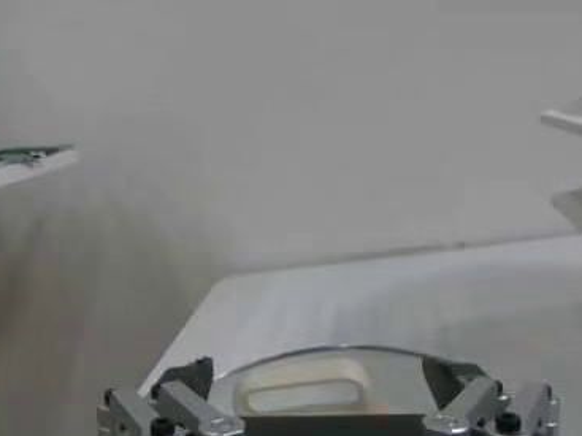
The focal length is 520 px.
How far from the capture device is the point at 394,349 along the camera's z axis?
44.2cm

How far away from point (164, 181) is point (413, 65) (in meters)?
0.354

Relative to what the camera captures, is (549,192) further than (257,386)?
Yes

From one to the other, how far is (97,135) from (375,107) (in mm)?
372

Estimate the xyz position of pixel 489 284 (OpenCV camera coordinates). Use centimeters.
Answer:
(21.0, 7.1, 54.7)

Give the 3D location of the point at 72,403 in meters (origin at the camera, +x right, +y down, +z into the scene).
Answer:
(-0.354, 0.300, 0.825)

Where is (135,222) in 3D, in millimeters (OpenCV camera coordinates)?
(-219, 8, 733)

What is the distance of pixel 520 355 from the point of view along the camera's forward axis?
1.341ft

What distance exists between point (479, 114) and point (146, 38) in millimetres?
424

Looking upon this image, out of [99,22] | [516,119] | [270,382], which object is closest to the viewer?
[270,382]

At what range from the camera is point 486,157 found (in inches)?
25.16

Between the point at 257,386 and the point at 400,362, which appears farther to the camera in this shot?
the point at 400,362

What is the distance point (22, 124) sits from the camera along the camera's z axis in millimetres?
726

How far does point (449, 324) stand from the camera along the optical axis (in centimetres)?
47.7

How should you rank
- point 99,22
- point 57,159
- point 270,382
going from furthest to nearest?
1. point 99,22
2. point 57,159
3. point 270,382

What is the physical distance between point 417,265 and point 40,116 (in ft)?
1.780

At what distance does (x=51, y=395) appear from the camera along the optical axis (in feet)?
2.716

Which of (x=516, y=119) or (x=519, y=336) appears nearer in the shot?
(x=519, y=336)

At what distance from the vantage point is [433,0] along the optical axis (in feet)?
1.988

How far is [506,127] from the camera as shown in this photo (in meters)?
0.627

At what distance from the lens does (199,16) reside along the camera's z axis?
0.653 m

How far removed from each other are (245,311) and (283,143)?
22.5 cm

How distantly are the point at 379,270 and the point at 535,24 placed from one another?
33.0 cm
